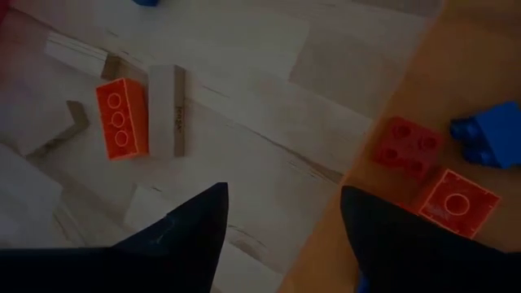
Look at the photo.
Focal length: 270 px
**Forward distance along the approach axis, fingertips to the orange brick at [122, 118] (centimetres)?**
12.3 centimetres

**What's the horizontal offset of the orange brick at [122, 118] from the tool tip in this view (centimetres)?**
13.0 centimetres to the left

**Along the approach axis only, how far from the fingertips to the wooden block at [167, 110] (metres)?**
0.117 metres

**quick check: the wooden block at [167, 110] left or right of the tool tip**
left

